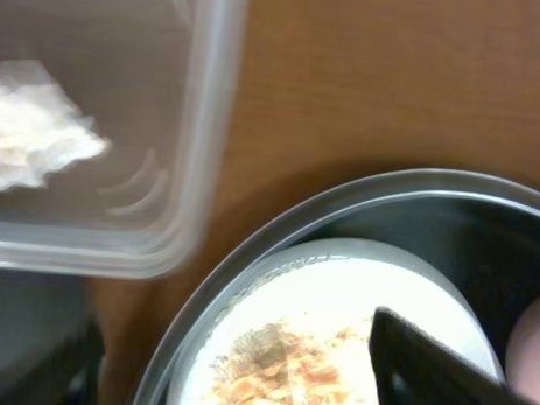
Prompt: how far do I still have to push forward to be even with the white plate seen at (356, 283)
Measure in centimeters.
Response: 9.8 cm.

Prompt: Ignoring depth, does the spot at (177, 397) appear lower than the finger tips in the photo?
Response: Yes.

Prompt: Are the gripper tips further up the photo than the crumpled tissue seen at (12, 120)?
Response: No.

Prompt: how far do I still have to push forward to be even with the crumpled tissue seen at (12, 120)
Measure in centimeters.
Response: 12.7 cm.

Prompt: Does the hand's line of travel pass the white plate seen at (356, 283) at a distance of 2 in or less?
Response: No.

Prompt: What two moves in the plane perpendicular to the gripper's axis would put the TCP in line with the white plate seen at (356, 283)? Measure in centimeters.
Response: Right: 6.5 cm, down: 6.5 cm.

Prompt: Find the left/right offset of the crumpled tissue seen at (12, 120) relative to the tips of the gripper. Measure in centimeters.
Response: Left: 12.2 cm.

